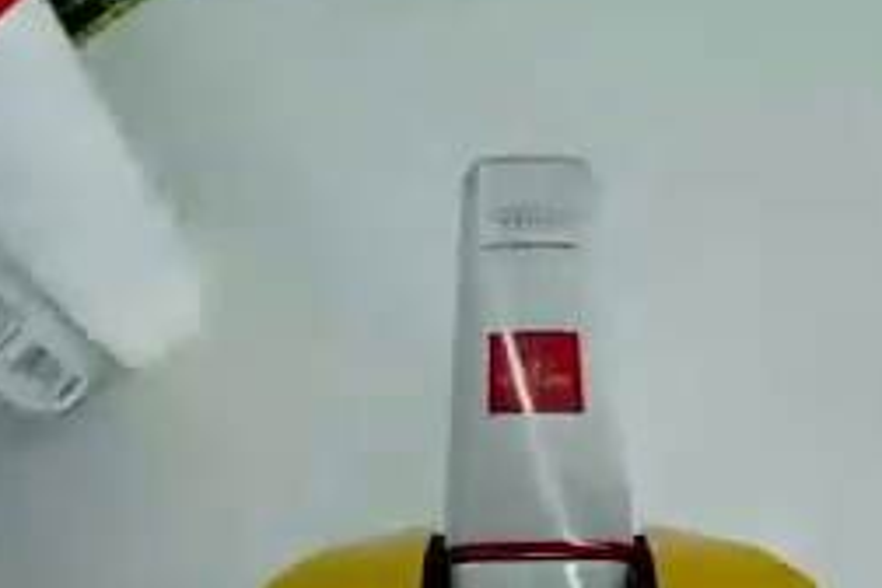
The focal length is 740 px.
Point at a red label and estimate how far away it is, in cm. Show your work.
Pixel: (530, 365)
Endpoints: (488, 374), (582, 374)
Span in the image = 582 - 488 = 94 px
True span ≈ 1.5 cm
Depth = focal length · true span / span in the image = 740 · 1.5 / 94 = 11.8 cm
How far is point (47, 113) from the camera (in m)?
0.112
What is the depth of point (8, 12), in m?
0.095
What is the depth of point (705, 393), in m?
0.188
